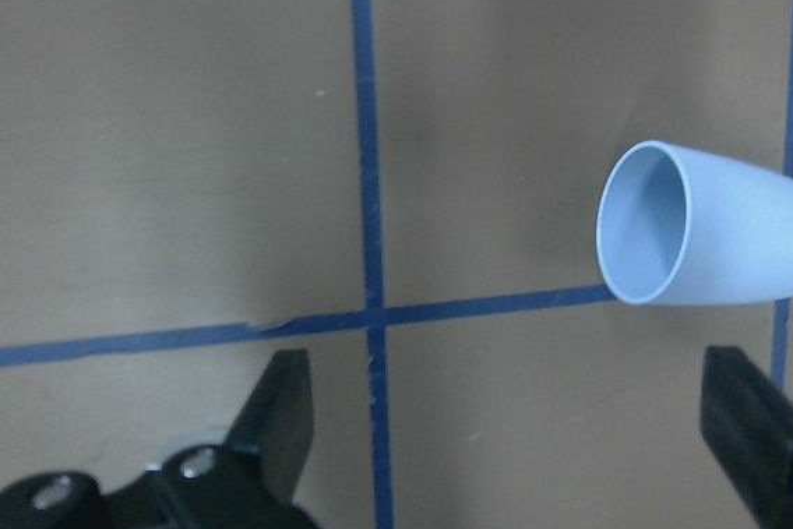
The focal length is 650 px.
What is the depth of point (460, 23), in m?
0.33
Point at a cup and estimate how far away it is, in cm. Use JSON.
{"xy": [700, 228], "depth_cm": 28.0}
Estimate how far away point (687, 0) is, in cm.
34.6
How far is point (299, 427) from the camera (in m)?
0.14
